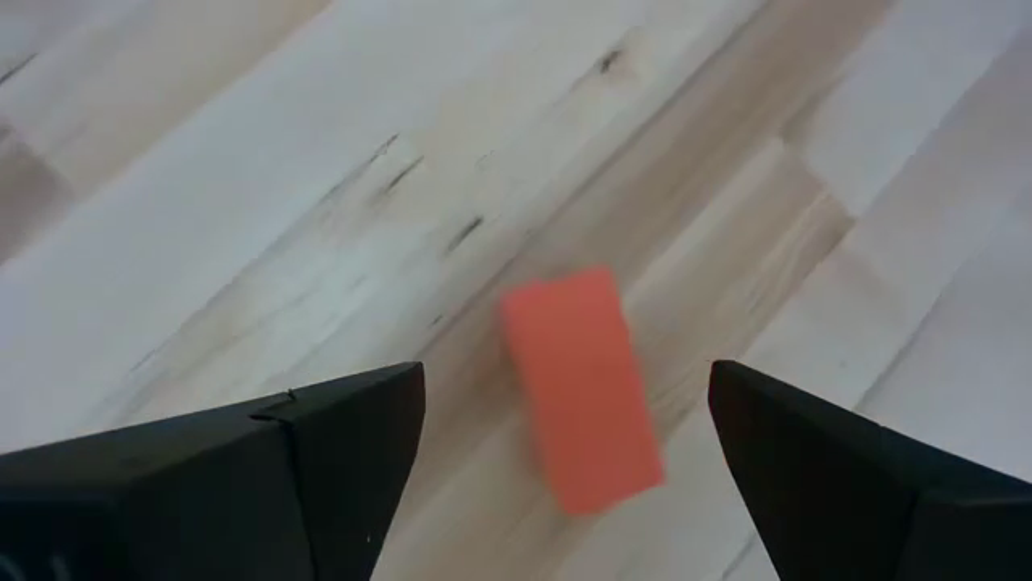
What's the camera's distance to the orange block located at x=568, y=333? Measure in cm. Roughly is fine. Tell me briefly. The distance from the camera to the orange block located at x=568, y=333 is 14cm.
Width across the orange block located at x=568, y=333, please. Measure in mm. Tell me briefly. The physical width of the orange block located at x=568, y=333 comes out to 30mm.
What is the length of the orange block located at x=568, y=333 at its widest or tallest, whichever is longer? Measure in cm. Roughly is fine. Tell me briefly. Physically, the orange block located at x=568, y=333 is about 6cm in length.
